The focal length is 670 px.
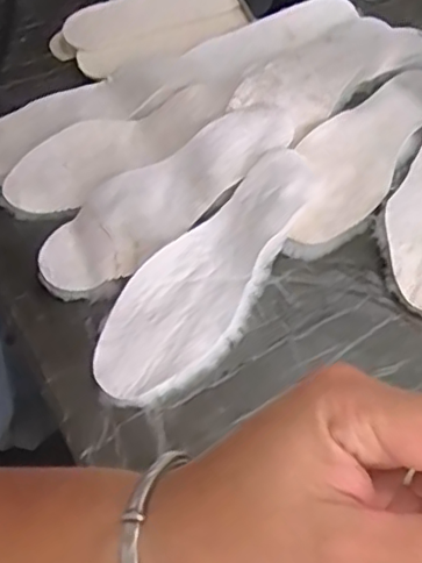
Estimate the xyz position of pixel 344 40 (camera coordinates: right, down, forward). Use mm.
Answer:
(148, -268, 738)

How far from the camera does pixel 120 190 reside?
2.028 feet

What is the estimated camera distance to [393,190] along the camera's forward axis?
621 millimetres

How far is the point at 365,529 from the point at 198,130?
1.695 feet

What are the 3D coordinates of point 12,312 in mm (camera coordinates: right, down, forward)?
(-168, 26, 565)

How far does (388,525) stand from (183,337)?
0.351m

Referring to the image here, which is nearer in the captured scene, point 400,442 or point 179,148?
point 400,442

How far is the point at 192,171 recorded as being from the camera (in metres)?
0.631

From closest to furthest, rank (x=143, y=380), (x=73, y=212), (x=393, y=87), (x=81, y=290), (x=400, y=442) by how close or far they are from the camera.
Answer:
1. (x=400, y=442)
2. (x=143, y=380)
3. (x=81, y=290)
4. (x=73, y=212)
5. (x=393, y=87)

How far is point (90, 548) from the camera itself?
0.225 meters

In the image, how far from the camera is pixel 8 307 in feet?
1.860

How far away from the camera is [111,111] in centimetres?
70.7

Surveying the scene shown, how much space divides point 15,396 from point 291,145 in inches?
16.90

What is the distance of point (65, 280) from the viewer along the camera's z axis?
1.840ft

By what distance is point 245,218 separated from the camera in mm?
602

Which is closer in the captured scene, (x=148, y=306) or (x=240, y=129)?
(x=148, y=306)

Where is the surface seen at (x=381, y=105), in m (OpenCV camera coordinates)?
(0.176, -0.182, 0.690)

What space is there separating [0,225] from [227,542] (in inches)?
19.67

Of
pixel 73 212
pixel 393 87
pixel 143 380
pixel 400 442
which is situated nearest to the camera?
pixel 400 442

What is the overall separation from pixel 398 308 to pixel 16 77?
52.6 cm

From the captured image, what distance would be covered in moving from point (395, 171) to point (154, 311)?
0.270m

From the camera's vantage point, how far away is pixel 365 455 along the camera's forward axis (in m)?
0.197

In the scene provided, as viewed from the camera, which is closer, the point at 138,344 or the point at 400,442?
the point at 400,442
